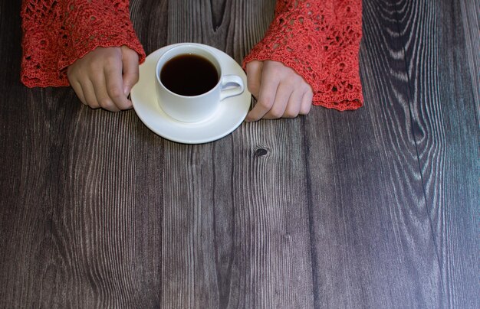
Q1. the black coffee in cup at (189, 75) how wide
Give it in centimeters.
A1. 7.2 cm

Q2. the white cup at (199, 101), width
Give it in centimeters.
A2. 9.4 cm

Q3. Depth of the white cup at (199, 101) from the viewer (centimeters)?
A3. 84.0 cm

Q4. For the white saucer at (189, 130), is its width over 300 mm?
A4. No

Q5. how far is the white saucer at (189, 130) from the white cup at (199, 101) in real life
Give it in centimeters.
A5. 5.9 cm

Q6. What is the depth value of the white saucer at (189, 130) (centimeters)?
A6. 88.7 cm

